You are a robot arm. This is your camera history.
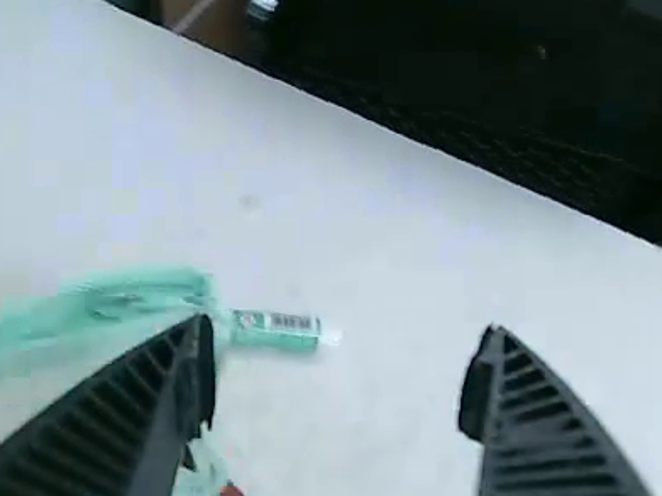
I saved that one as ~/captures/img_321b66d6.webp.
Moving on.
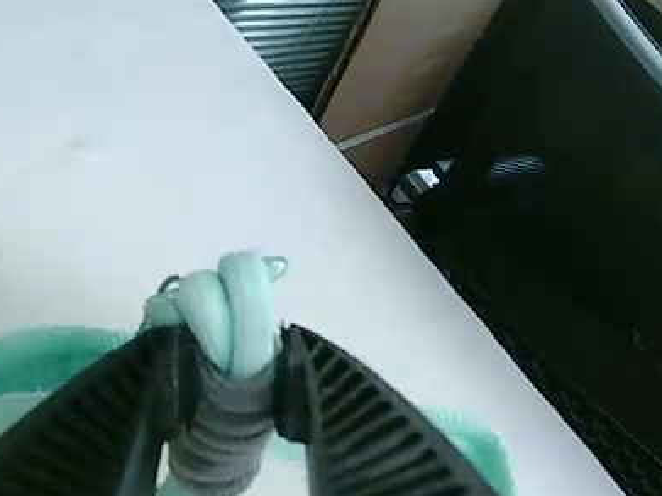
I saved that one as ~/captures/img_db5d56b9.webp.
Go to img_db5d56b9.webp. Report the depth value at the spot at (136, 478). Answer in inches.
3.8 inches.
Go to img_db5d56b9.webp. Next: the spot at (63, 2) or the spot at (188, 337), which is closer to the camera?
The spot at (188, 337).
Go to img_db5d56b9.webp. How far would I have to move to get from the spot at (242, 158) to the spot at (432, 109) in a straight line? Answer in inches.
45.3 inches.
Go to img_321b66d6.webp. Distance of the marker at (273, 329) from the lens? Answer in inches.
16.1 inches.
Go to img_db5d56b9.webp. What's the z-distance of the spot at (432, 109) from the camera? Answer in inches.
64.1 inches.
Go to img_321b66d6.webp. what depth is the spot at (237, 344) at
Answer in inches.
16.0 inches.
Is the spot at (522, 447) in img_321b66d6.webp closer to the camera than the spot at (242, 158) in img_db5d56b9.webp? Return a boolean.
True
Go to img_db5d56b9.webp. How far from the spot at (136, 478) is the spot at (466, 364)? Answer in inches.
17.4 inches.
